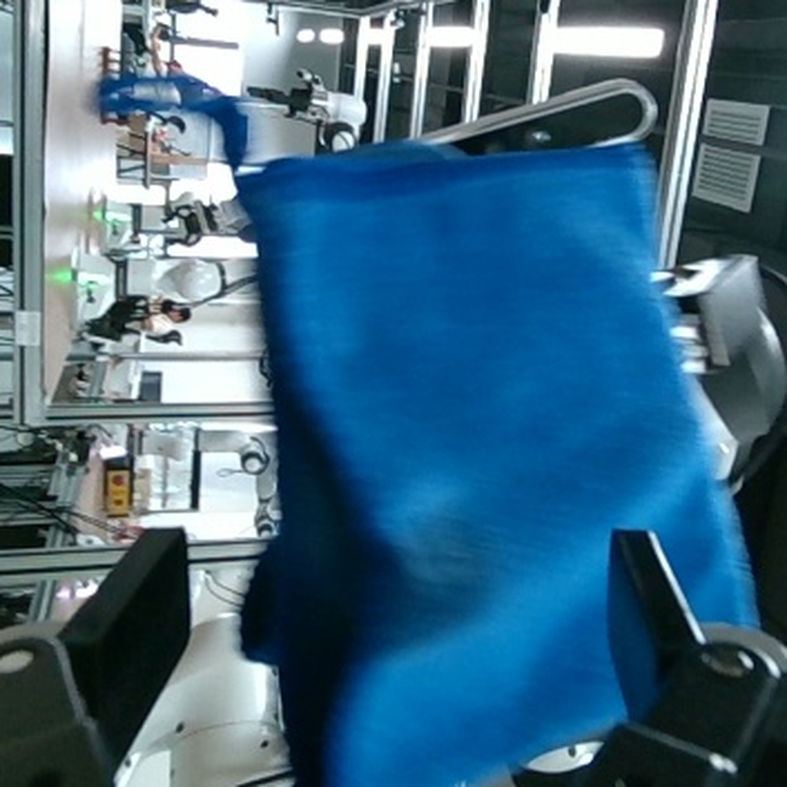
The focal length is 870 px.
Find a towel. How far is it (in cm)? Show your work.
Location: (469, 435)
Edge pixels: (380, 143), (540, 751)
Span in the image = √((540 − 380)² + (751 − 143)²) = 629 px
Physical span ≈ 14.1 cm
Distance from the camera = focal length × physical span / span in the image = 870 × 14.1 / 629 = 19.5 cm
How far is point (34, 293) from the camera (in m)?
1.919
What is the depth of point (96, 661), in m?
0.117
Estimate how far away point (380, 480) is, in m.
0.177
